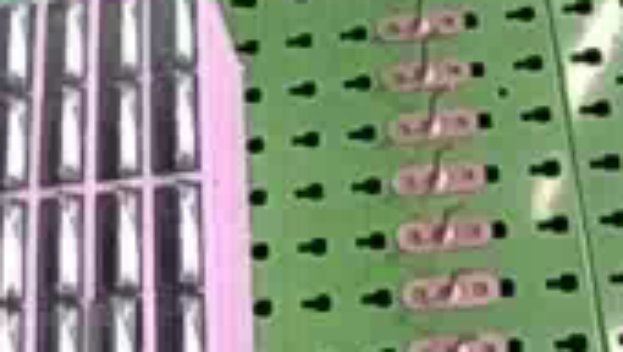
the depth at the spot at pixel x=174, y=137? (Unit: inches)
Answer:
The spot at pixel x=174, y=137 sits about 21.8 inches away.
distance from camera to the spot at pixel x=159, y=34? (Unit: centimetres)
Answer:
Looks like 59.1 centimetres.
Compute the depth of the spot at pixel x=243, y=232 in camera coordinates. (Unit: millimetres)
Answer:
About 646 millimetres.
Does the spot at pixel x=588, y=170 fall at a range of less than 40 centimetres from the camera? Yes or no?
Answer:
No.
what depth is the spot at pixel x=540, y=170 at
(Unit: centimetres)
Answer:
That's 68.6 centimetres.
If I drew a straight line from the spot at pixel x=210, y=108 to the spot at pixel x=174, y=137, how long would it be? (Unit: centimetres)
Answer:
Around 4.0 centimetres, point to point.
